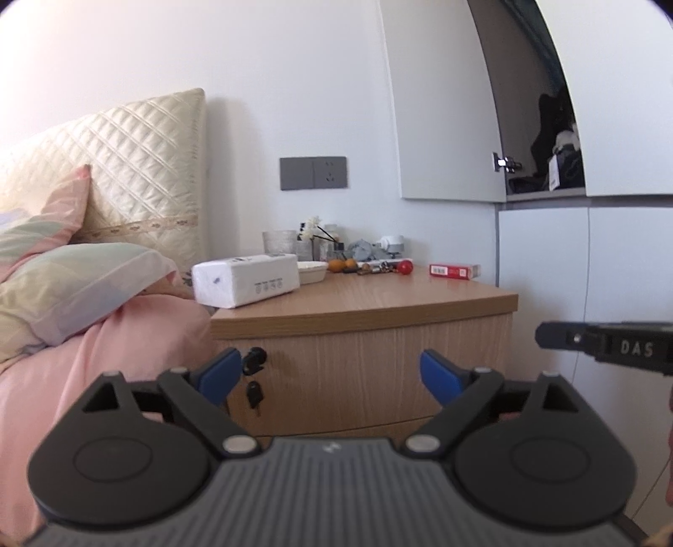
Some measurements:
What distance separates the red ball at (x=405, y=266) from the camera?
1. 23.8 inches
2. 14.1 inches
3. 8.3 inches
1
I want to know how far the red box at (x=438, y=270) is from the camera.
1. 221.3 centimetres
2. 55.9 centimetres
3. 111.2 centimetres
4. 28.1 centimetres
2
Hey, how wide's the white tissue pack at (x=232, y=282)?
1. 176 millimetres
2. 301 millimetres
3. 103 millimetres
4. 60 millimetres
4
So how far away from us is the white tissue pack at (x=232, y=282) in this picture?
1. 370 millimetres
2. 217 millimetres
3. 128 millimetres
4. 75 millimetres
1
